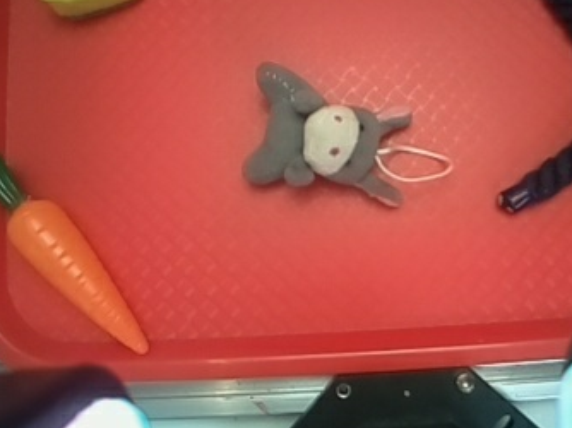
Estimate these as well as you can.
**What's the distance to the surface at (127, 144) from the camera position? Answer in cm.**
31.2

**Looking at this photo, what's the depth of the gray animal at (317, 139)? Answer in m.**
0.263

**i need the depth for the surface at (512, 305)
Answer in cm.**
28.1

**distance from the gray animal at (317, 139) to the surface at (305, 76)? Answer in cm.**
5.6

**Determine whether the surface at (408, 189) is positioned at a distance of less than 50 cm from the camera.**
Yes

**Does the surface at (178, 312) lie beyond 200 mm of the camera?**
Yes

